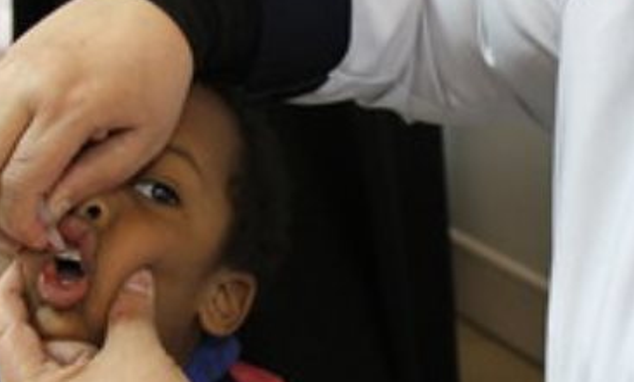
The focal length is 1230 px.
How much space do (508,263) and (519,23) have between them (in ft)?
3.84

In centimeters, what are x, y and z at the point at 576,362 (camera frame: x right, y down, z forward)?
(16, 11, 77)

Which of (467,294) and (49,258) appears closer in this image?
(49,258)

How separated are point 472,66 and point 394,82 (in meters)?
0.06

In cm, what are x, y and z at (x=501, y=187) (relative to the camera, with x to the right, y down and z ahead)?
(30, -1, 195)

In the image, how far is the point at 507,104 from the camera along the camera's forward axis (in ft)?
3.30

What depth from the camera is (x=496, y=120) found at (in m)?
1.07

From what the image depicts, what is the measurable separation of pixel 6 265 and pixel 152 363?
22 cm

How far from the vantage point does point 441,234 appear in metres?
1.77

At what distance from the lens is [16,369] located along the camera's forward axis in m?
0.73

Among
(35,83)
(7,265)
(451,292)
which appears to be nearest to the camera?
(35,83)

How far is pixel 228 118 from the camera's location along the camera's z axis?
919 millimetres

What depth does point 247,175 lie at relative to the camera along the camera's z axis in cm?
95

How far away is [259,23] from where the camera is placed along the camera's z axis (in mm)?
873

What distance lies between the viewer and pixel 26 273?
0.83 metres

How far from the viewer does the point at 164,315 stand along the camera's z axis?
912 millimetres

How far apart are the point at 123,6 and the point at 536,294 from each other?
1.34m

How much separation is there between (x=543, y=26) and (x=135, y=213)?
0.32 metres

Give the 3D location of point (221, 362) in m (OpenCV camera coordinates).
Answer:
(-0.08, 0.14, 0.99)

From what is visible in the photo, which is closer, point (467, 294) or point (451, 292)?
point (451, 292)

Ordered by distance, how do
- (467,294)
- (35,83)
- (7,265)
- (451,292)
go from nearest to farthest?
(35,83) < (7,265) < (451,292) < (467,294)

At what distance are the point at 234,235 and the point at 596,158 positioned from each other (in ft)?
0.96

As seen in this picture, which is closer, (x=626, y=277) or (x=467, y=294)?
(x=626, y=277)
